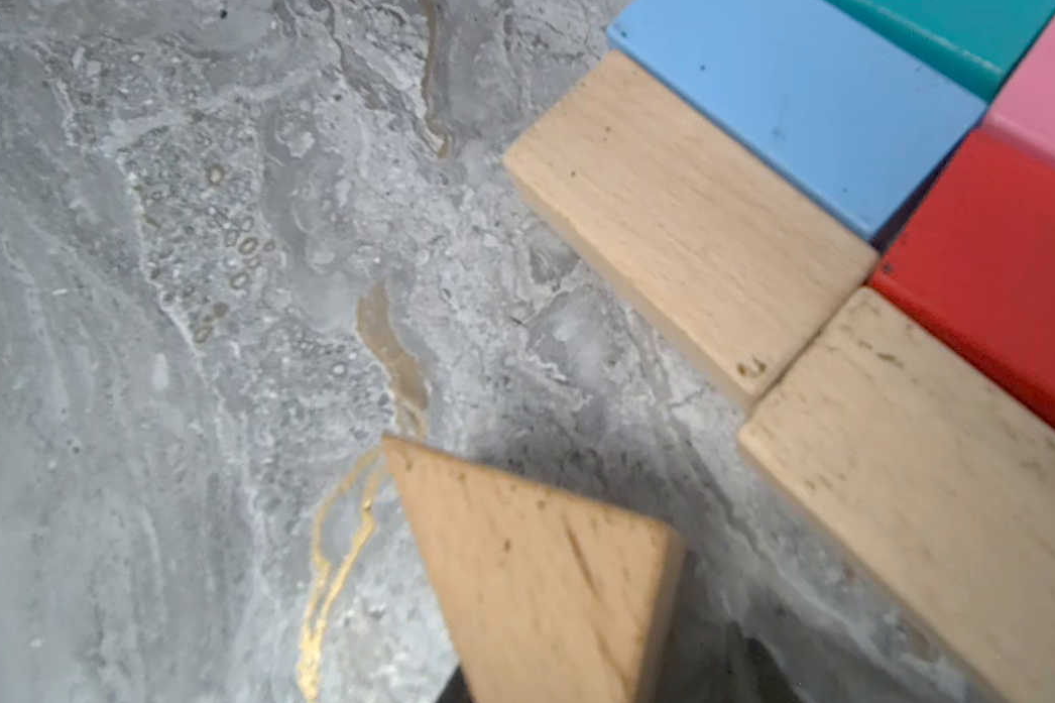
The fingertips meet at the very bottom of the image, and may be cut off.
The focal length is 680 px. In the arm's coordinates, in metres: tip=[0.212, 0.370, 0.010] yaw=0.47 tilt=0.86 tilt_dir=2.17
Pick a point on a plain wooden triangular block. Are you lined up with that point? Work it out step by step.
Plain wooden triangular block: pixel (551, 595)
Going straight down, the gripper lands at: (622, 684)
Error right in the picture ≈ -0.006 m
Error up in the picture ≈ 0.011 m
Picture right, in the arm's axes = (cos(yaw), sin(yaw)) = (cos(0.47), sin(0.47)) = (0.892, 0.453)
Picture up, in the arm's axes = (-sin(yaw), cos(yaw)) = (-0.453, 0.892)
Move = error right × picture right + error up × picture up = -0.006 × (0.892, 0.453) + 0.011 × (-0.453, 0.892) = (-0.010, 0.007) m
Goal = tip + move = (0.212, 0.370) + (-0.010, 0.007) = (0.202, 0.377) m
Distance to move = √((-0.010)² + 0.007²) = 0.012 m
Lined up (within 0.02 m)? 0.012 < 0.02, so yes
